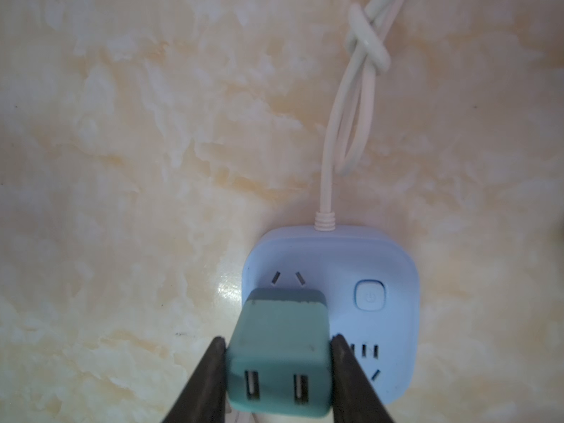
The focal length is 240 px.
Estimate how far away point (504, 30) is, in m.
0.126
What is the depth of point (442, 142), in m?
0.139
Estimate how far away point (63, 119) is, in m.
0.166
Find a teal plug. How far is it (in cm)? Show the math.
Location: (278, 362)
Opposite edges: (227, 350), (330, 353)
Span in the image = √((330 - 227)² + (353 - 350)²) = 103 px
True span ≈ 3.7 cm
Depth = focal length · true span / span in the image = 240 · 3.7 / 103 = 8.6 cm
